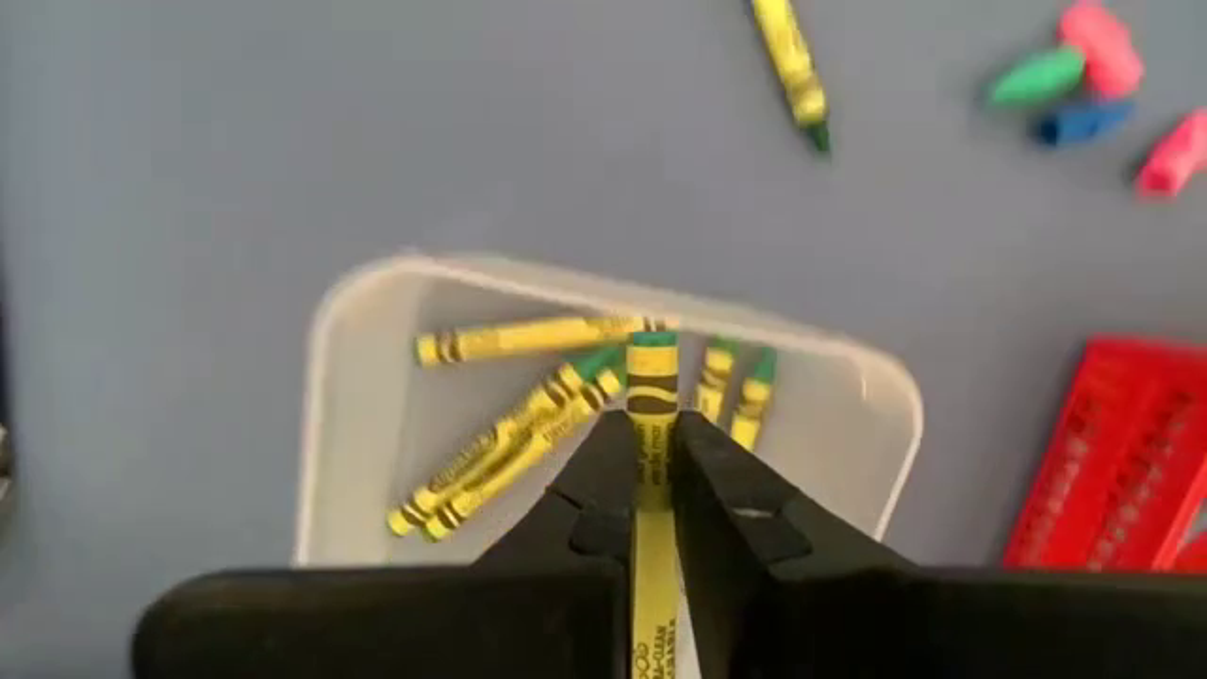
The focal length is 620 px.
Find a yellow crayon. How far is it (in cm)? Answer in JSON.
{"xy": [572, 331], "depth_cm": 17.8}
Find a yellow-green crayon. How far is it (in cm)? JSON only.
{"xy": [559, 387], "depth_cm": 18.3}
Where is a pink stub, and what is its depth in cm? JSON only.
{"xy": [1179, 153], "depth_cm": 17.3}
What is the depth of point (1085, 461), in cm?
19.0
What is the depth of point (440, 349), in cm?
17.9
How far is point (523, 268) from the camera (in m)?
0.179
